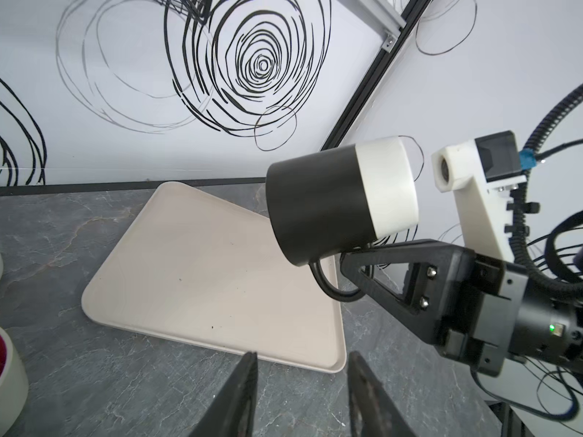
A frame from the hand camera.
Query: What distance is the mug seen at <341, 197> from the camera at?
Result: Its depth is about 0.170 meters.
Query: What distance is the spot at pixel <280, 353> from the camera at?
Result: Its depth is about 0.369 meters.
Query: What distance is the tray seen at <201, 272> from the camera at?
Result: Its depth is about 0.397 meters.
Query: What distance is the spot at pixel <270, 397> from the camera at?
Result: Its depth is about 0.327 meters.
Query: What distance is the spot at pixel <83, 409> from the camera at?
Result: Its depth is about 0.248 meters.
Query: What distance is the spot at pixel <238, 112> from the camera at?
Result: Its depth is about 0.515 meters.
